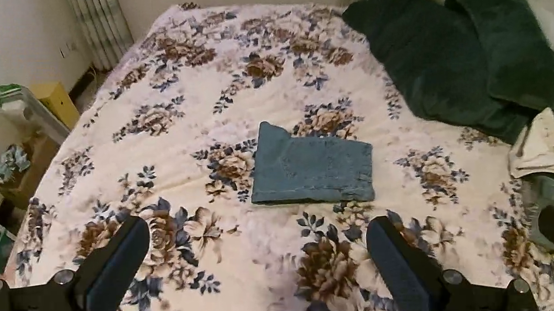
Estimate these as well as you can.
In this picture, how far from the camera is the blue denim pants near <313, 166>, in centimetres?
~72.1 centimetres
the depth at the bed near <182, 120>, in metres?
~0.905 metres
